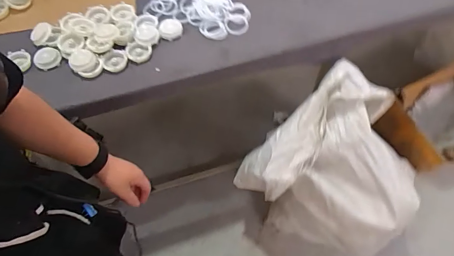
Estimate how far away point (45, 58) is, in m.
0.760
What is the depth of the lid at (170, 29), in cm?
80.8
